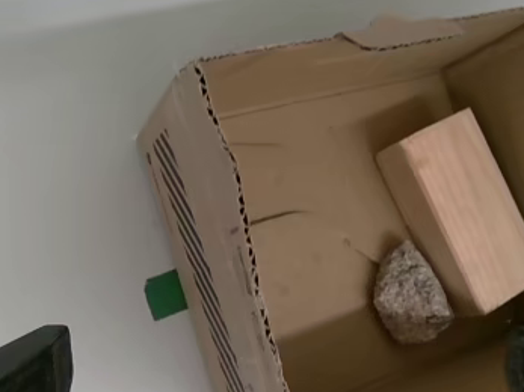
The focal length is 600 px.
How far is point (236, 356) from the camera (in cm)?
28.8
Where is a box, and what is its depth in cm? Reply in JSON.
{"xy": [262, 139], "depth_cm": 38.2}
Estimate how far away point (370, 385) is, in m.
0.393
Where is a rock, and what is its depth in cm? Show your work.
Pixel: (413, 308)
Edge pixels: (385, 258), (431, 337)
Apparent span = √((431 − 385)² + (337 − 258)²) = 91 px
True span ≈ 5.9 cm
Depth = focal length × true span ÷ apparent span = 600 × 5.9 ÷ 91 = 38.9 cm
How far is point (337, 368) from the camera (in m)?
0.387
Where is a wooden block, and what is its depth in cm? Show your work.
Pixel: (443, 177)
Edge pixels: (421, 131), (503, 301)
Apparent span = √((503 − 421)² + (301 − 131)²) = 189 px
True span ≈ 12.2 cm
Depth = focal length × true span ÷ apparent span = 600 × 12.2 ÷ 189 = 38.7 cm
